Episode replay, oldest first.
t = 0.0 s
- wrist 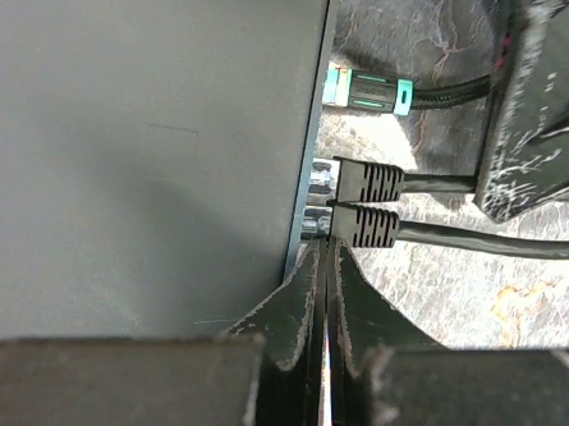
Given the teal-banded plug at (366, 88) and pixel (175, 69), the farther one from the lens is the teal-banded plug at (366, 88).
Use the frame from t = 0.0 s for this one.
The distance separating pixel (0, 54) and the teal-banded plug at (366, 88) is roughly 9.6 cm.
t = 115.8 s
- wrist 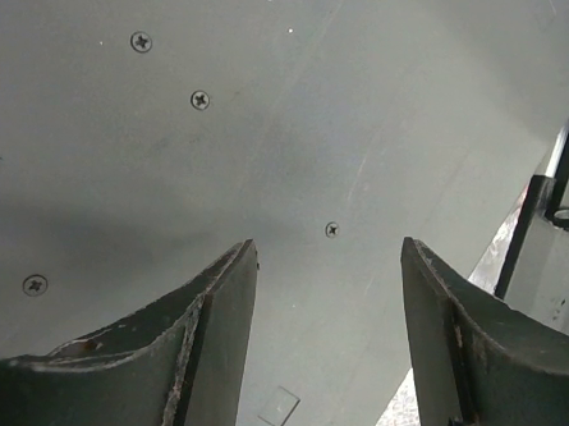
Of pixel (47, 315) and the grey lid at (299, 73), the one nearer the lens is pixel (47, 315).
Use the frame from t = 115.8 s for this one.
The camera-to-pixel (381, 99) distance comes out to 18.8 cm.
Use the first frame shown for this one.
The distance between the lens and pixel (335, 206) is 14.6 cm.
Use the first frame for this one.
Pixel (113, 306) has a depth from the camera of 13.0 cm.
